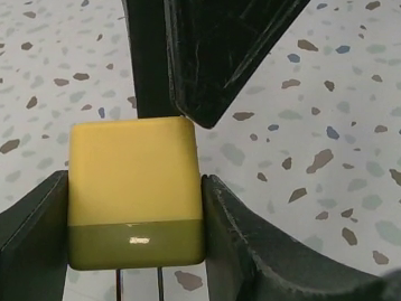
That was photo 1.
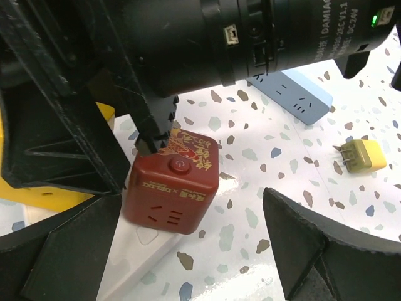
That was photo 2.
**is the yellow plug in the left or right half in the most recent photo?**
Right

